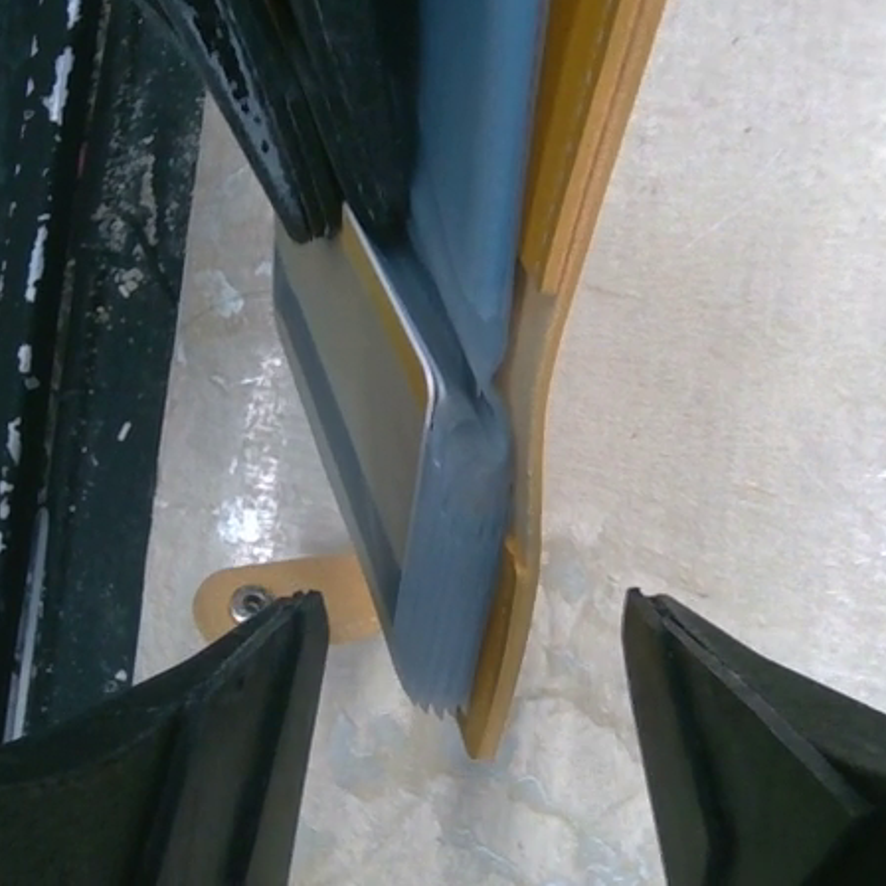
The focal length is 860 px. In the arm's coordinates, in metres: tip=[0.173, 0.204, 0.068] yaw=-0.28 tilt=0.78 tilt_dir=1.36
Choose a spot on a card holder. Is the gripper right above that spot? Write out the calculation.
Card holder: at (578, 214)
Spot straight below the gripper: (472, 632)
Offset right in the image ≈ 0.014 m
Offset up in the image ≈ 0.050 m
Image right, in the arm's axes = (cos(yaw), sin(yaw)) = (cos(-0.28), sin(-0.28)) = (0.961, -0.276)
Image up, in the arm's axes = (-sin(yaw), cos(yaw)) = (0.276, 0.961)
Move = offset right × image right + offset up × image up = 0.014 × (0.961, -0.276) + 0.050 × (0.276, 0.961) = (0.027, 0.044) m
Goal = tip + move = (0.173, 0.204) + (0.027, 0.044) = (0.200, 0.248) m
Distance to move = √(0.027² + 0.044²) = 0.052 m
Lined up (within 0.02 m)? 0.052 ≥ 0.02, so no
